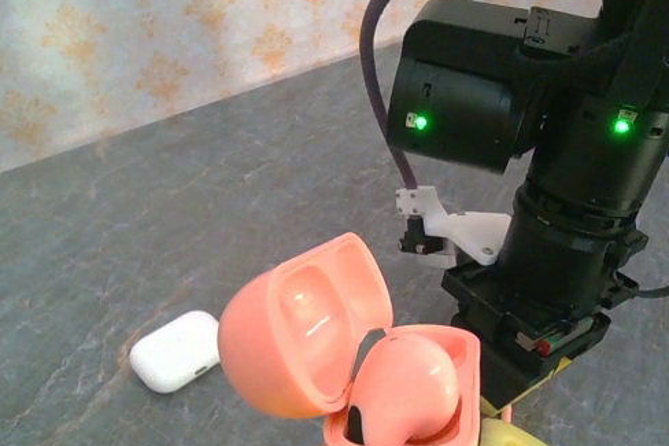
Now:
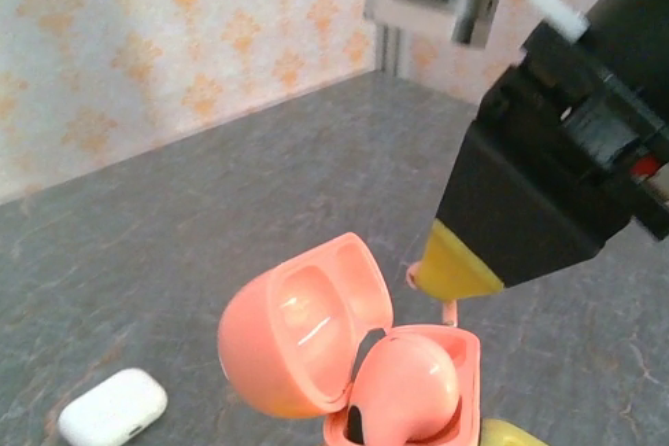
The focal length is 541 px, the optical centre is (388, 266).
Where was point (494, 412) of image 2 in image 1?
[554, 383]
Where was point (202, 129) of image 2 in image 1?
[269, 81]
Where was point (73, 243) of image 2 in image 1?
[144, 187]
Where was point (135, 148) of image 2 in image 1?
[204, 98]
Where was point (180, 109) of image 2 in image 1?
[249, 59]
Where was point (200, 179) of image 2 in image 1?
[267, 130]
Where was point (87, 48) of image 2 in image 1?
out of view
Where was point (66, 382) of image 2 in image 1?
[136, 319]
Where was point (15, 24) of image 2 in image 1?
out of view
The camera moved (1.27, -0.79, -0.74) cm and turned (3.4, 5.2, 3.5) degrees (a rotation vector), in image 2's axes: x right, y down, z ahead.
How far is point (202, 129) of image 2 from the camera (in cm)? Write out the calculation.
Match in image 1: (269, 81)
Lens distortion: small
Corrected for the turn = (269, 81) rotated by (-3.4, -5.2, -3.5) degrees = (209, 121)
Shift in y = 121 - 129 = -8 px, too small to triangulate
Estimated depth: about 67.1 cm
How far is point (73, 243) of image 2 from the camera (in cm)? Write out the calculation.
Match in image 1: (144, 187)
Lens distortion: small
Corrected for the turn = (144, 187) rotated by (-3.4, -5.2, -3.5) degrees = (80, 234)
Shift in y = 234 - 243 = -9 px, too small to triangulate
Estimated depth: about 48.5 cm
